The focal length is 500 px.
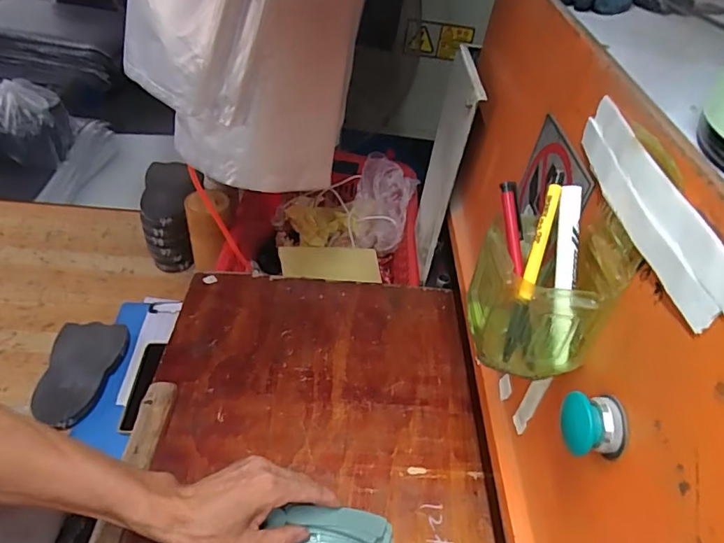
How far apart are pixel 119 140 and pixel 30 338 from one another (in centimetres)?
136.9

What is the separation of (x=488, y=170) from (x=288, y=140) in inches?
10.35

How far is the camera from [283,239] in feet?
3.541

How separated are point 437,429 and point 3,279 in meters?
0.892

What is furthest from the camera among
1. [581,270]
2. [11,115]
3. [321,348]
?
[11,115]

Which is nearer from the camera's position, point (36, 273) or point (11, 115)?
point (36, 273)

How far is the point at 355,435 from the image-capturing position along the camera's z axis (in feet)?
1.928

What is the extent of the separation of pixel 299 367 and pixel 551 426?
1.097ft

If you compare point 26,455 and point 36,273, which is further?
point 36,273

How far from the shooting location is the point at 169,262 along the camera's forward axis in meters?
1.014

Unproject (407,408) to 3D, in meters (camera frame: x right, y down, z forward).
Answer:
(0.056, 0.170, 0.622)

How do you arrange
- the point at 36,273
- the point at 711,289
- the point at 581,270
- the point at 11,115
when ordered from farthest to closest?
1. the point at 11,115
2. the point at 36,273
3. the point at 581,270
4. the point at 711,289

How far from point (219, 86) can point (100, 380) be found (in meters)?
0.570

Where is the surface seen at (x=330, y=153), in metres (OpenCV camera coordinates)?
(-0.036, -0.136, 0.580)

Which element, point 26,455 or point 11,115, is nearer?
point 26,455

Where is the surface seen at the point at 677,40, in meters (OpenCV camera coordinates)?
(0.270, -0.197, 0.428)

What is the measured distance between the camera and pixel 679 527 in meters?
0.249

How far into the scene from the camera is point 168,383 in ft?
1.924

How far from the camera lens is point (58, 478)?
15.23 inches

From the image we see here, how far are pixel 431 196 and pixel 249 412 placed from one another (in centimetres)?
47.5

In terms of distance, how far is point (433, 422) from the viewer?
60.9 centimetres

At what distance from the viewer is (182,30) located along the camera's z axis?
46.1 cm

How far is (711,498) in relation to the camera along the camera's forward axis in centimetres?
23.4
